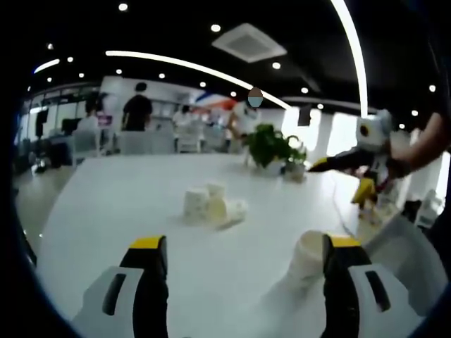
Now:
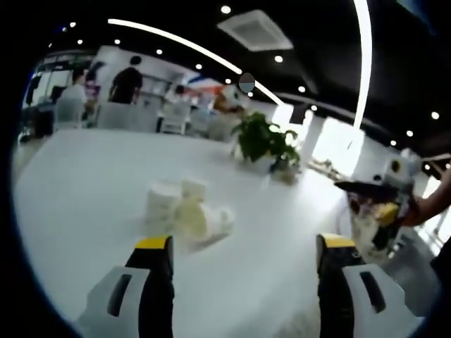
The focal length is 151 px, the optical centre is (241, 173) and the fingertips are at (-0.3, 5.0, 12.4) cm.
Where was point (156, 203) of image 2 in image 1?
[192, 199]
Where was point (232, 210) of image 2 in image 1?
[247, 202]
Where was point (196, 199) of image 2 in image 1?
[219, 196]
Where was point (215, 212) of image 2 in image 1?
[232, 203]
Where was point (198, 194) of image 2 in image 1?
[219, 193]
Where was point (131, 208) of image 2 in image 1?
[167, 210]
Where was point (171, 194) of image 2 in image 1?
[202, 191]
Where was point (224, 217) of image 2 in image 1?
[238, 205]
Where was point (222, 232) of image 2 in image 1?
[238, 217]
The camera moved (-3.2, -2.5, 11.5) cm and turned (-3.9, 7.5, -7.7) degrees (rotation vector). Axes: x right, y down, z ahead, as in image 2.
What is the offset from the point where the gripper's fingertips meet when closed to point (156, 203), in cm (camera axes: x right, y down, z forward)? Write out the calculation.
Same point in image 1: (192, 199)
Lens distortion: too large to triangulate
Estimated depth ≈ 18.7 cm
Right of the camera ≈ -12.1 cm
Down from the camera ≈ 4.3 cm
From the fingertips = (right, down, depth) − fingertips = (-12.1, 4.3, 18.7) − (-0.3, 5.0, 12.4) = (-11.8, -0.7, 6.3) cm
Between the fingers? no
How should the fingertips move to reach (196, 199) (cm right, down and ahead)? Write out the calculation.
Same point in image 1: (219, 196)
Lens distortion: too large to triangulate
Estimated depth ≈ 26.1 cm
Right of the camera ≈ -8.1 cm
Down from the camera ≈ 4.7 cm
From the fingertips = (right, down, depth) − fingertips = (-8.1, 4.7, 26.1) − (-0.3, 5.0, 12.4) = (-7.8, -0.3, 13.7) cm
Between the fingers? no
